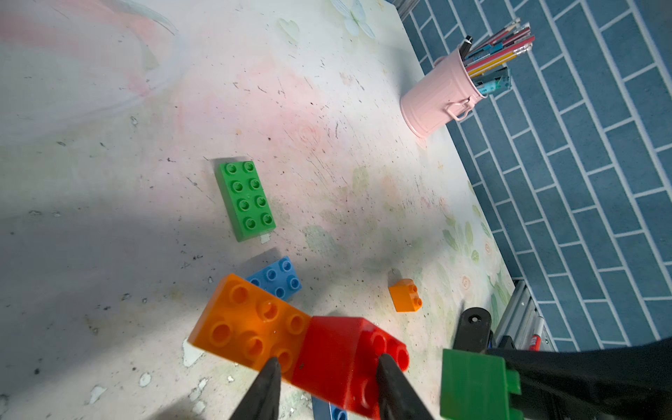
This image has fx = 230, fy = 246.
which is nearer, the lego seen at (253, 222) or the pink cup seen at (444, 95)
lego

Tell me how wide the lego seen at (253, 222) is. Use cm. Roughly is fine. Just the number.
3

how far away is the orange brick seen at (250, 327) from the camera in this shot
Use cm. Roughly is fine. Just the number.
10

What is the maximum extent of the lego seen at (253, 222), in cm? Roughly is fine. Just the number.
6

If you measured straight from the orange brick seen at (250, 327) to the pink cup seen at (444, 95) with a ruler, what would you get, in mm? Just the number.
448

